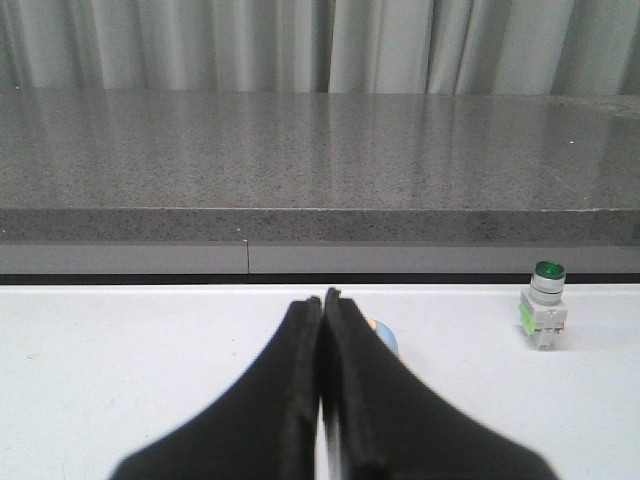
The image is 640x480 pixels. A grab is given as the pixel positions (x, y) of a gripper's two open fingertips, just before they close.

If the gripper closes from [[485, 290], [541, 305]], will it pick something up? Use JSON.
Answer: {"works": false, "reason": "finger_hits_object"}

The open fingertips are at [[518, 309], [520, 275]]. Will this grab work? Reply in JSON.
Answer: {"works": false, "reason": "slips"}

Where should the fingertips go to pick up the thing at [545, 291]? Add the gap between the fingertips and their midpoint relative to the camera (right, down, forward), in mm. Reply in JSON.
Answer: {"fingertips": [[516, 288], [573, 303]], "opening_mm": 48, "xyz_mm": [206, 72, 455]}

